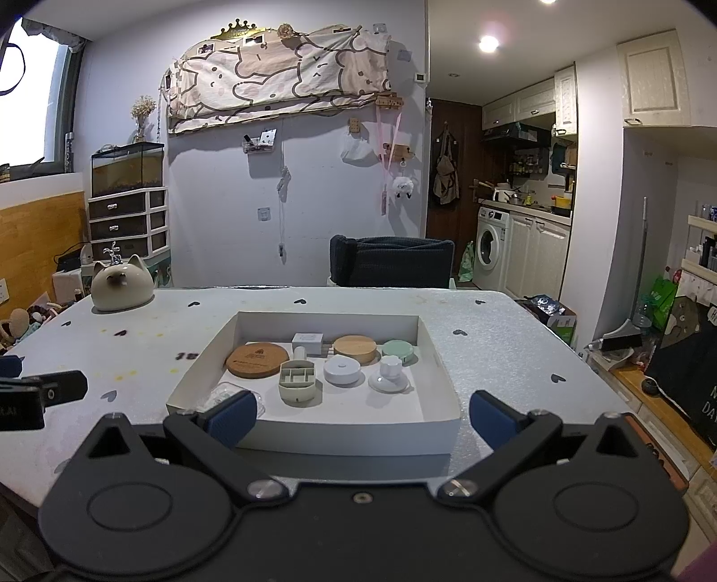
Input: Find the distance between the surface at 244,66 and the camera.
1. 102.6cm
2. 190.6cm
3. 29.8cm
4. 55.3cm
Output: 1
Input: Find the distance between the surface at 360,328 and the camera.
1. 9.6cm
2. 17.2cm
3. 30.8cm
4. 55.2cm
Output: 4
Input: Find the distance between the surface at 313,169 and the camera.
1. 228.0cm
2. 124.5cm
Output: 2
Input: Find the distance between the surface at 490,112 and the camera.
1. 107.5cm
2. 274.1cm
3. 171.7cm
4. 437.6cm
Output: 2
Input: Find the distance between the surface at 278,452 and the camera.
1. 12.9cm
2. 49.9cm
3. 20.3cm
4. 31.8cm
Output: 4
